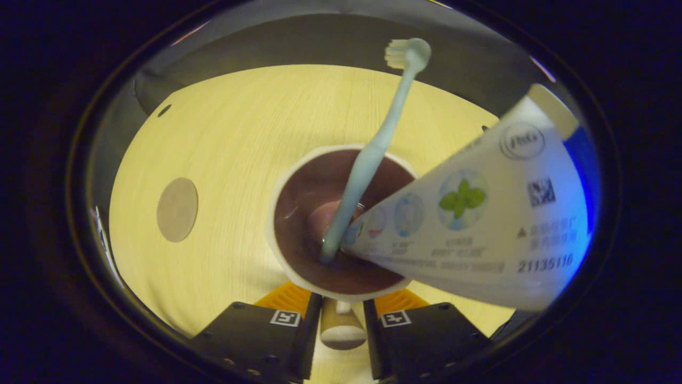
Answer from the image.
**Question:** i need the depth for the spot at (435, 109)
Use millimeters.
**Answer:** The camera is 241 mm from the spot at (435, 109).

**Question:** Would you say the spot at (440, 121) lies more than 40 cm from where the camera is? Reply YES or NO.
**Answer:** NO.

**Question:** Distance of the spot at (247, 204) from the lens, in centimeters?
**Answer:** Depth: 16.8 cm.

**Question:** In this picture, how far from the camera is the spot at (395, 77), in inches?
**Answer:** Approximately 10.4 in.

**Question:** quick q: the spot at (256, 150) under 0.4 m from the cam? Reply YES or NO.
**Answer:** YES.

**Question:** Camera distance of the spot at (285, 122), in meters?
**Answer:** Around 0.201 m.

